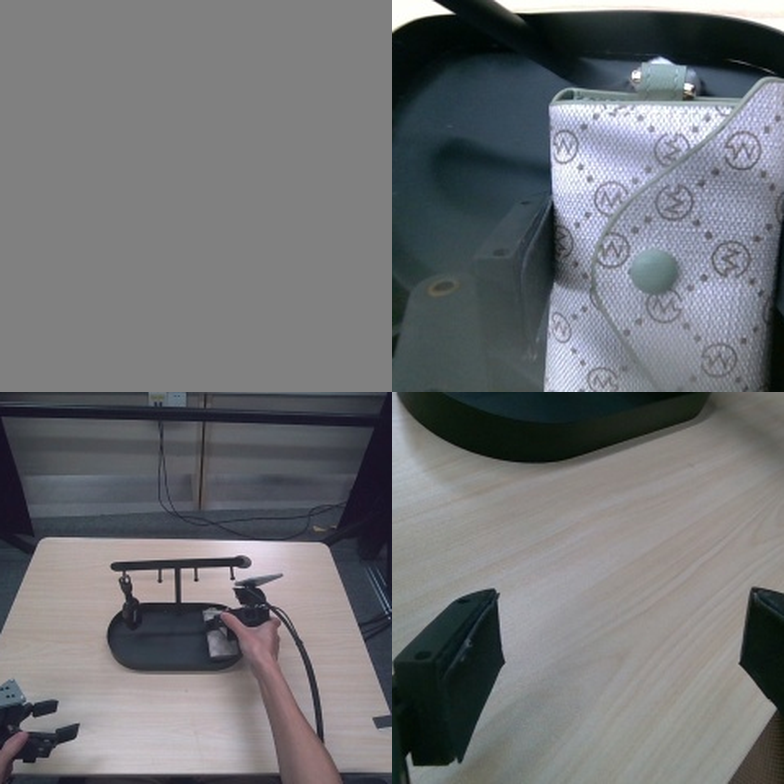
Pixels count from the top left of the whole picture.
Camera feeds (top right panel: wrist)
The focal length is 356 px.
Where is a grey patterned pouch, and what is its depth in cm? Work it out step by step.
Pixel: (670, 237)
Edge pixels: (556, 233), (779, 237)
Span in the image = √((779 − 556)² + (237 − 233)²) = 223 px
True span ≈ 5.2 cm
Depth = focal length × true span ÷ span in the image = 356 × 5.2 ÷ 223 = 8.3 cm
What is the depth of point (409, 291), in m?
0.207
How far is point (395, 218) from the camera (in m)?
0.225
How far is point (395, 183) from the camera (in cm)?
23.1
